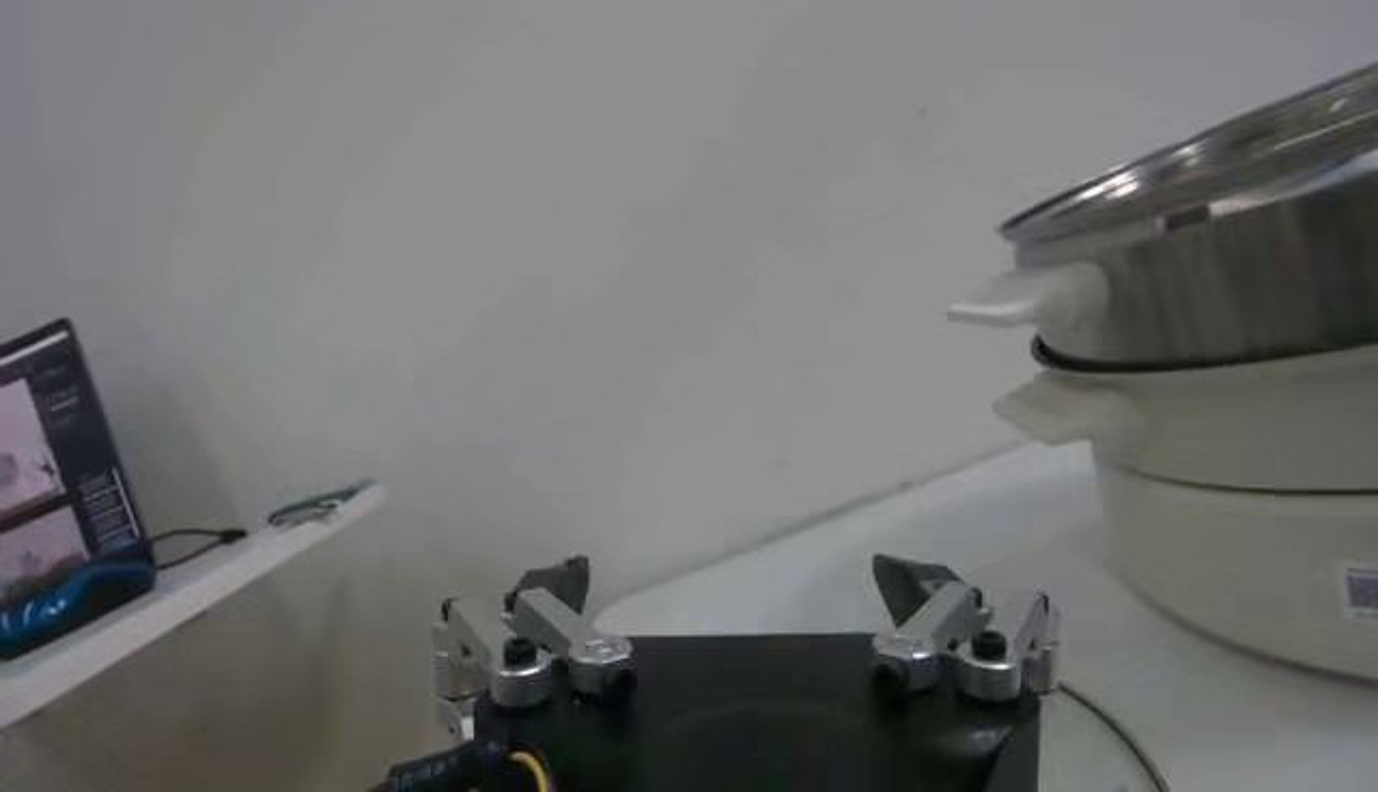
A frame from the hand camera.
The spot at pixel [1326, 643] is 2.4 cm above the work surface.
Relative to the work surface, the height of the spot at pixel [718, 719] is 17.6 cm.
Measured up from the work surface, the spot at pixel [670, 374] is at 19.0 cm.
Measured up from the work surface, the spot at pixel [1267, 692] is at 0.0 cm.
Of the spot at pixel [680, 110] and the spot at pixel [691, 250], the spot at pixel [680, 110] is higher.
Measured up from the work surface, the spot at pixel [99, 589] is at 22.0 cm.
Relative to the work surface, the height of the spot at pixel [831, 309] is 19.1 cm.
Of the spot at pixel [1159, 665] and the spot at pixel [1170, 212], the spot at pixel [1170, 212] is higher.
